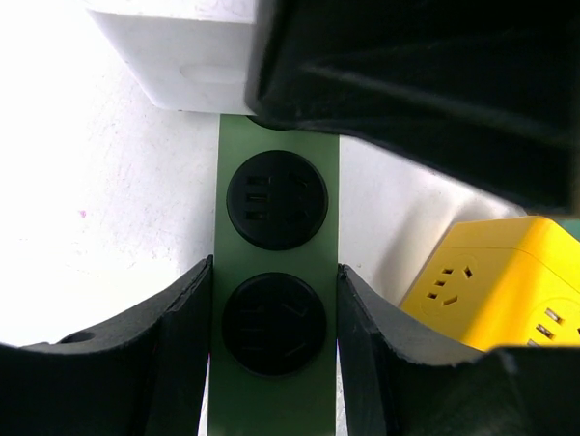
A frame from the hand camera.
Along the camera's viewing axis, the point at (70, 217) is 6.3 inches out.
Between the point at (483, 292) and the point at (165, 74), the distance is 4.9 inches.
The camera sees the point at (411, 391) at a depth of 2.1 inches.
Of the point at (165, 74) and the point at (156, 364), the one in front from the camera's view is the point at (156, 364).
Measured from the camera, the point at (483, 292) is 5.2 inches away.
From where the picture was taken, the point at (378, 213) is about 7.2 inches away.
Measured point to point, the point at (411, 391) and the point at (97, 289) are 5.8 inches apart.
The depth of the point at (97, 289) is 6.3 inches.
